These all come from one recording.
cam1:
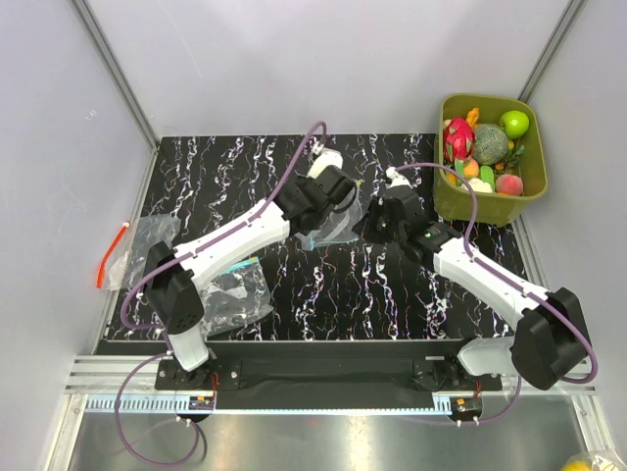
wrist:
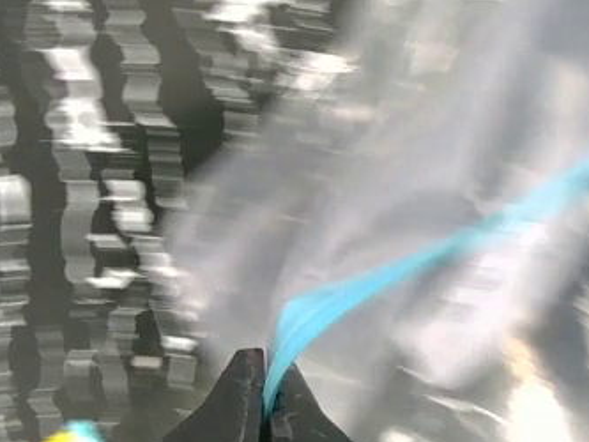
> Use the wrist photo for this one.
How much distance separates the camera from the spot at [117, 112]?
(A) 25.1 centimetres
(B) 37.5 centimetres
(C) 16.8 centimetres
(B) 37.5 centimetres
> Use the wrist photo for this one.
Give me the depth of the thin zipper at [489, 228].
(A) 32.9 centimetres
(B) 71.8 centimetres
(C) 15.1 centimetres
(A) 32.9 centimetres
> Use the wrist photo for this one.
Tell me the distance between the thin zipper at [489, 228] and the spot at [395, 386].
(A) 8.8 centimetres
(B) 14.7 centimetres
(A) 8.8 centimetres
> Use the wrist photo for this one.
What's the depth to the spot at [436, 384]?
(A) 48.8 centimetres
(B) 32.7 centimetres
(B) 32.7 centimetres
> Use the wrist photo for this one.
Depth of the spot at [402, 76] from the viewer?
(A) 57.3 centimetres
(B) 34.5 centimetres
(B) 34.5 centimetres
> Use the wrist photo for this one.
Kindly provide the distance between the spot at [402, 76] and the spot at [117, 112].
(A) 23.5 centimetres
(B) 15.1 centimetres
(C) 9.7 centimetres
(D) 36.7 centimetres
(B) 15.1 centimetres
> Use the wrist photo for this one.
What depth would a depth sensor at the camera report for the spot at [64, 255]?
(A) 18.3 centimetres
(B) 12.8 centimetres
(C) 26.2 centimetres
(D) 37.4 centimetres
(D) 37.4 centimetres
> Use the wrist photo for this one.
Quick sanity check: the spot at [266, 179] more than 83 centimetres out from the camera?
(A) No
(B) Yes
(A) No
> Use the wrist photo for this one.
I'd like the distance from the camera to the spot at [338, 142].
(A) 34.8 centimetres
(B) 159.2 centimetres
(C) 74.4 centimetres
(A) 34.8 centimetres
